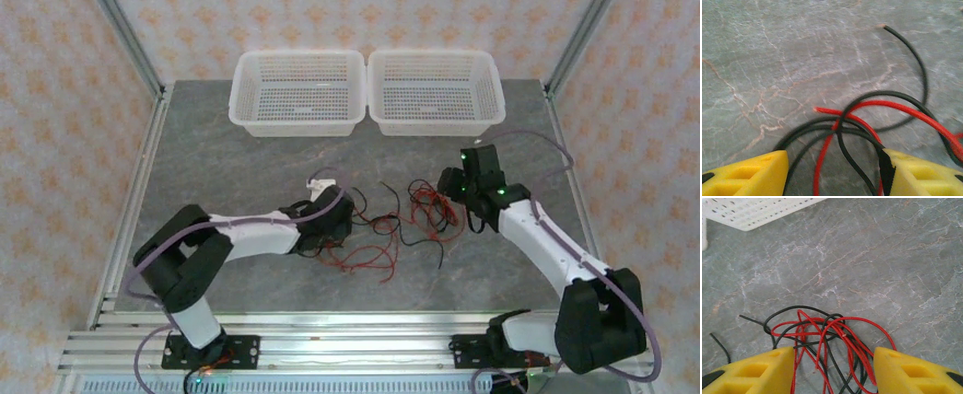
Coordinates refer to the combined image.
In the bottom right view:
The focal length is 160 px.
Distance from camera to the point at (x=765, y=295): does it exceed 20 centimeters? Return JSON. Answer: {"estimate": true}
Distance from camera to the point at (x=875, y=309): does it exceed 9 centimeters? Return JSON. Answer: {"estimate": true}
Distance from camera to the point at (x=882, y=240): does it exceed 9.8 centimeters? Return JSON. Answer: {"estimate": true}
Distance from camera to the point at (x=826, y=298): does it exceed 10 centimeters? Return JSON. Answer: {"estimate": true}
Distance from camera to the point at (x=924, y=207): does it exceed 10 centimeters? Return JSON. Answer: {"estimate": true}
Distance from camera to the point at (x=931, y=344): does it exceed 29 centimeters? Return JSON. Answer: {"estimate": false}
